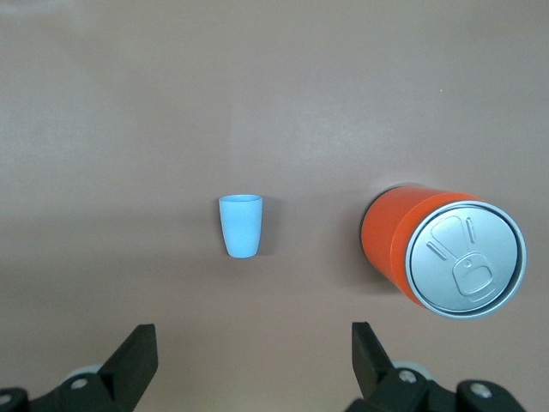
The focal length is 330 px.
Edge to edge, how wide is the cup @ (241, 227)?
Answer: 2.9 in.
Need the cup @ (241, 227)'s length.
Answer: 4.8 in.
Tell which is farther away: the can @ (441, 248) or the cup @ (241, 227).
Answer: The cup.
